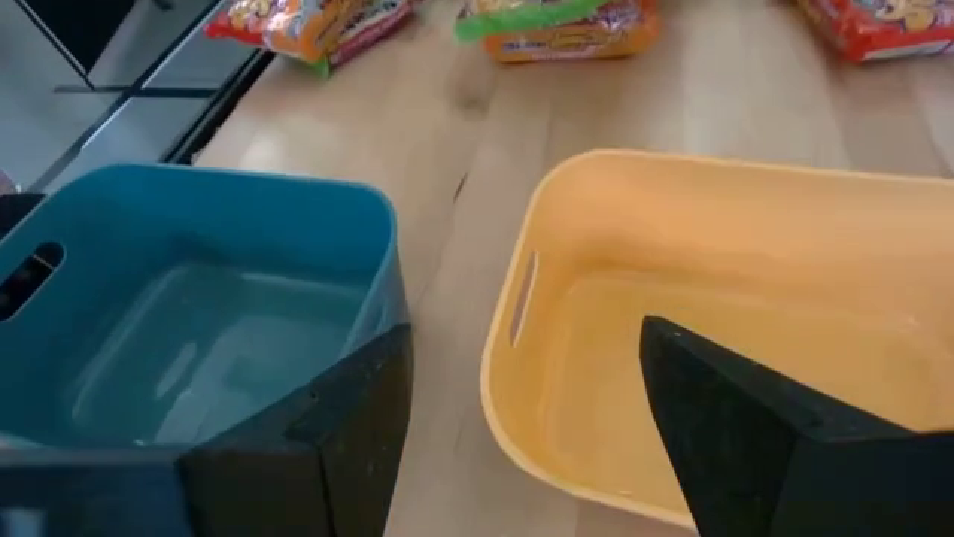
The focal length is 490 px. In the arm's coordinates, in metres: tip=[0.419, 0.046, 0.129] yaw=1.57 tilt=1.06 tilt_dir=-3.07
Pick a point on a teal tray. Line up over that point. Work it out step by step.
Teal tray: at (194, 299)
Spot straight below the gripper: (541, 507)
Gap right in the image ≈ -0.205 m
Gap up in the image ≈ 0.125 m
Image right, in the arm's axes = (cos(yaw), sin(yaw)) = (cos(1.57), sin(1.57)) = (0.001, 1.000)
Image up, in the arm's axes = (-sin(yaw), cos(yaw)) = (-1.000, 0.001)
Move = gap right × image right + gap up × image up = -0.205 × (0.001, 1.000) + 0.125 × (-1.000, 0.001) = (-0.125, -0.205) m
Goal = tip + move = (0.419, 0.046) + (-0.125, -0.205) = (0.294, -0.159) m
Length of the move = √((-0.125)² + (-0.205)²) = 0.240 m
Already lined up (within 0.02 m)? 0.240 ≥ 0.02, so no
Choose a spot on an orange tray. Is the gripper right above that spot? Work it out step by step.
Orange tray: at (717, 284)
Spot straight below the gripper: (541, 507)
Gap right in the image ≈ 0.100 m
Gap up in the image ≈ 0.099 m
Image right, in the arm's axes = (cos(yaw), sin(yaw)) = (cos(1.57), sin(1.57)) = (0.001, 1.000)
Image up, in the arm's axes = (-sin(yaw), cos(yaw)) = (-1.000, 0.001)
Move = gap right × image right + gap up × image up = 0.100 × (0.001, 1.000) + 0.099 × (-1.000, 0.001) = (-0.099, 0.100) m
Goal = tip + move = (0.419, 0.046) + (-0.099, 0.100) = (0.320, 0.146) m
Length of the move = √((-0.099)² + 0.100²) = 0.141 m
Lined up (within 0.02 m)? 0.141 ≥ 0.02, so no
